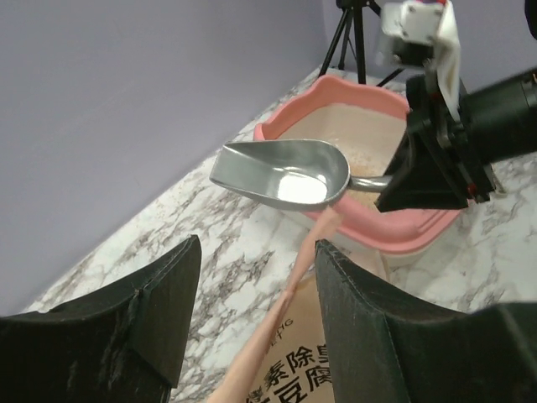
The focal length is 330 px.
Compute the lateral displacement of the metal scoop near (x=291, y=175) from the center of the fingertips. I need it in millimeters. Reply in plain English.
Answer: In the left-right direction, the metal scoop near (x=291, y=175) is displaced from the claw by 29 millimeters right.
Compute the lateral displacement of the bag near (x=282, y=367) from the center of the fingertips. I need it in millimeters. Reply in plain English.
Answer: In the left-right direction, the bag near (x=282, y=367) is displaced from the claw by 16 millimeters right.
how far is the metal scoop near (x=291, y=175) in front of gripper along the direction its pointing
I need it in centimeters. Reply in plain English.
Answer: Moving straight along its axis, the tool tip reaches the level of the metal scoop near (x=291, y=175) after 17.6 centimeters.
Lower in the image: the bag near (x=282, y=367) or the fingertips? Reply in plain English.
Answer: The bag near (x=282, y=367) is lower in the image.
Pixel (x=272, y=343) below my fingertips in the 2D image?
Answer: Yes.
